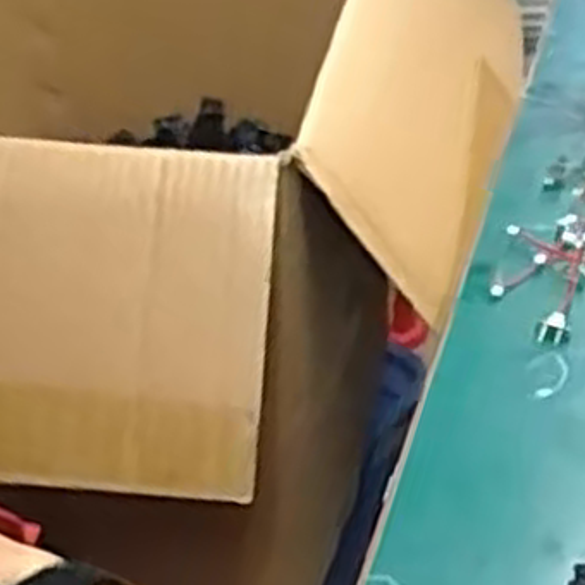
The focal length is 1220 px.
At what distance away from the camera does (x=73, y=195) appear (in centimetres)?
62.1

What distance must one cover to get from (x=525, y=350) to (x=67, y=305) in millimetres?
233

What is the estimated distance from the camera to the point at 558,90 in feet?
2.247

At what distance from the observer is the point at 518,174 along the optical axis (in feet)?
2.054

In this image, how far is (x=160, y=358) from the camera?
0.616 metres

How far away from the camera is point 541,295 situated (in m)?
0.549

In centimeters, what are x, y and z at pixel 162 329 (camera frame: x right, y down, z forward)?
(-6.4, 1.8, 61.5)

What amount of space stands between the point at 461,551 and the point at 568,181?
23.8 cm

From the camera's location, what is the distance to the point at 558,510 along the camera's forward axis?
1.494ft

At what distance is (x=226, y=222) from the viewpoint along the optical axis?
24.23 inches

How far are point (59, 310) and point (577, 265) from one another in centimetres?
25.6

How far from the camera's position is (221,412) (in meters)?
0.615

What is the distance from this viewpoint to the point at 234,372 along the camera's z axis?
0.616 m

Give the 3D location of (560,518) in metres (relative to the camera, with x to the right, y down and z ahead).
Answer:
(0.100, 0.085, 0.451)

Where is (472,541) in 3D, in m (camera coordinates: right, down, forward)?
(0.067, 0.092, 0.447)

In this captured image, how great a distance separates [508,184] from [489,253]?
2.31 inches
